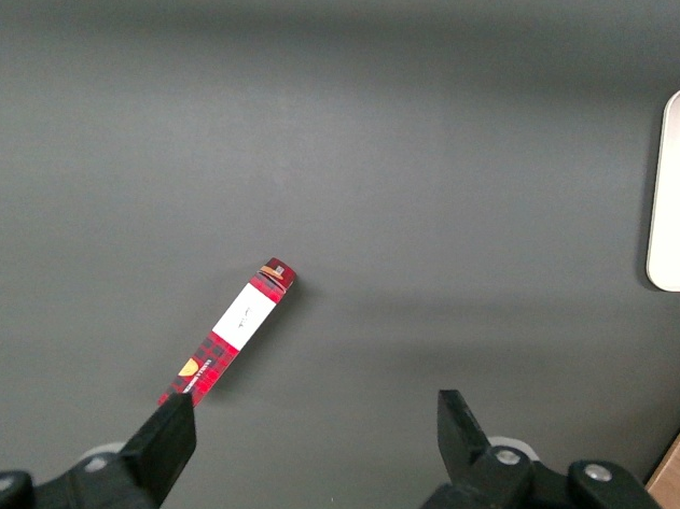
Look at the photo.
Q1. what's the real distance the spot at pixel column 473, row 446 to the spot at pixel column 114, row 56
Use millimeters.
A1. Around 597 millimetres.

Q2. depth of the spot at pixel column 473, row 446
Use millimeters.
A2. Around 106 millimetres.

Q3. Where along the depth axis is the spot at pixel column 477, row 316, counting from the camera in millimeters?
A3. Around 558 millimetres.

